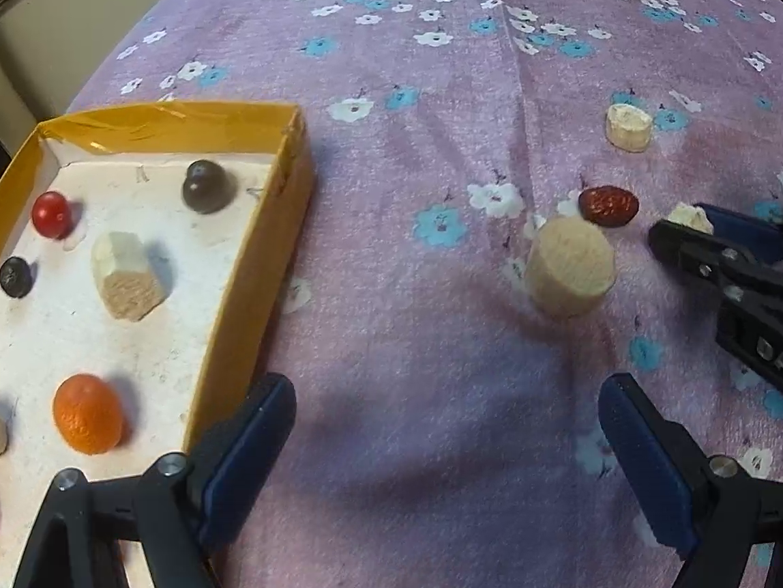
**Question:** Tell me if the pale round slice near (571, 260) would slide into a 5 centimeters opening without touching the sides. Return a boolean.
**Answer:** True

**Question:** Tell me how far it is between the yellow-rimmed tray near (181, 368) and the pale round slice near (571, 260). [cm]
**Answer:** 16.6

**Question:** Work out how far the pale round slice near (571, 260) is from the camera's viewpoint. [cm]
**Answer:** 14.9

